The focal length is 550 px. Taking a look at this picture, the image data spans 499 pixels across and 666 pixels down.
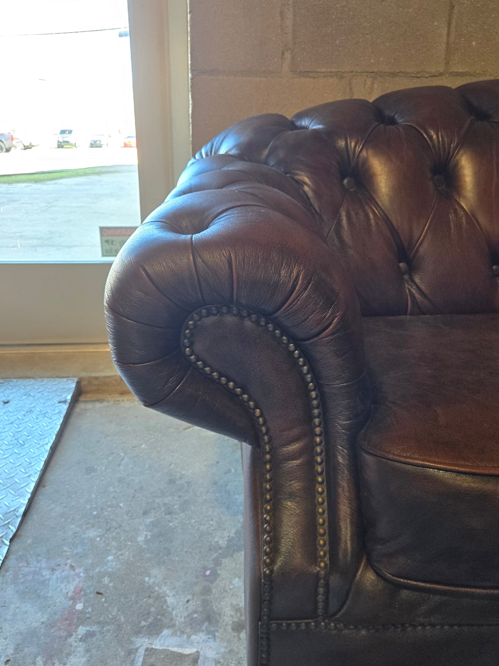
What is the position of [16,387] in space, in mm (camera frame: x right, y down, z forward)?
(-732, 171, 1766)

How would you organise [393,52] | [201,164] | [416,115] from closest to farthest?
1. [201,164]
2. [416,115]
3. [393,52]

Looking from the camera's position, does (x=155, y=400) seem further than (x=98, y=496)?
No

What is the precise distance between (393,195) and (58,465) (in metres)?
1.06

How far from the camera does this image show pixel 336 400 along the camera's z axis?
697 millimetres

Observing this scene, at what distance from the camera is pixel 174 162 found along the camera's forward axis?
179cm

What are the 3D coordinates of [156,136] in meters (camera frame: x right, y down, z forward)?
(-0.29, -0.62, 1.76)

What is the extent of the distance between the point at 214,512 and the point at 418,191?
847 millimetres

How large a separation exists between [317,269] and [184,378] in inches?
8.4

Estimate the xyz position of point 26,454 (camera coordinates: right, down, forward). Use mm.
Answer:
(-576, 313, 1456)

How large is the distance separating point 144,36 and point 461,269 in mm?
1182

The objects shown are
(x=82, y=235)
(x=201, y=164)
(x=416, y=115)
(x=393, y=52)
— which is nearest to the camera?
(x=201, y=164)

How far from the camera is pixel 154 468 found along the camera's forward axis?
1426mm

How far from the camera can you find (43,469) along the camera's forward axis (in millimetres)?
1415

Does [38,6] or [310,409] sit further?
[38,6]

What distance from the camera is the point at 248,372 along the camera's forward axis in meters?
0.70

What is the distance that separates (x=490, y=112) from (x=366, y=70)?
438 mm

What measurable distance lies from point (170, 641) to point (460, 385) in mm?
658

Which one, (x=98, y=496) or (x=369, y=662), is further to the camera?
(x=98, y=496)

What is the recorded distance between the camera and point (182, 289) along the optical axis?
2.03 ft

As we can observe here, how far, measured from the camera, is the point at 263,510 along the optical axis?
0.74m

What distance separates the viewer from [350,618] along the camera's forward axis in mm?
738

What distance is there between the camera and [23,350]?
193cm
